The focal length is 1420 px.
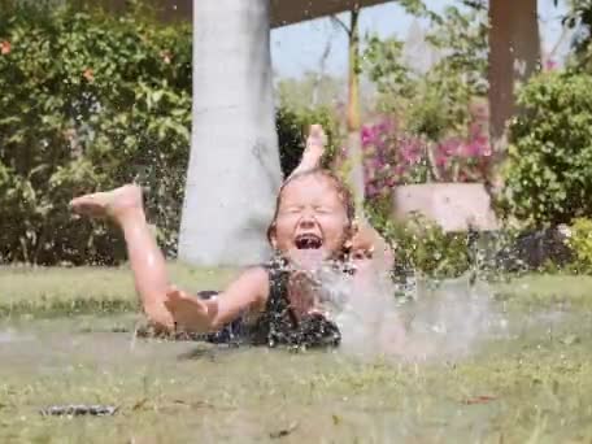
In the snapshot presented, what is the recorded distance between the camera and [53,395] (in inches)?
165

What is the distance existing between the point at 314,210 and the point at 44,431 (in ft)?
7.44

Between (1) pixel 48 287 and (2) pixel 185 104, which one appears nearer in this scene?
(1) pixel 48 287

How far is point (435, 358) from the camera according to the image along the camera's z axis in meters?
5.19

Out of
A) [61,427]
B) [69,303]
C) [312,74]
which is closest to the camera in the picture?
[61,427]

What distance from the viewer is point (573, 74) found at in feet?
41.7

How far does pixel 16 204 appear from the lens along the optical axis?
12661mm

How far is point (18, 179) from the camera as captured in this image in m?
12.5

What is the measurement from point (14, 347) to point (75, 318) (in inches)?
55.7

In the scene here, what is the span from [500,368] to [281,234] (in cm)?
118

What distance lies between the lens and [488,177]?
15.0 meters

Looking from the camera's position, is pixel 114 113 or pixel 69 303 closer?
pixel 69 303

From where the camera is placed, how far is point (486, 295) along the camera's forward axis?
8928 mm

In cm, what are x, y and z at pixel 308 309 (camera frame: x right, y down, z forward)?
(5, 35, 569)

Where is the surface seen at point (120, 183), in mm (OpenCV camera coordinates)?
(-1581, -344, 12773)

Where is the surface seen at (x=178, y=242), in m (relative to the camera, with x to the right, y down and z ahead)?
(-1.02, 0.18, 12.40)

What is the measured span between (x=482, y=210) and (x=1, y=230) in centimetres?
481

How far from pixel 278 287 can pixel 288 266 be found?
10cm

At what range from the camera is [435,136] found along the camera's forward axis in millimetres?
19960

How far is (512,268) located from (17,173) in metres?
4.43

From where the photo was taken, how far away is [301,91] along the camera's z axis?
31.8 m

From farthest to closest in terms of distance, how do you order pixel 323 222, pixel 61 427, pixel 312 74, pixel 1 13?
pixel 312 74 > pixel 1 13 > pixel 323 222 > pixel 61 427

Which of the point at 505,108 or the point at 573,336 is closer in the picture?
the point at 573,336
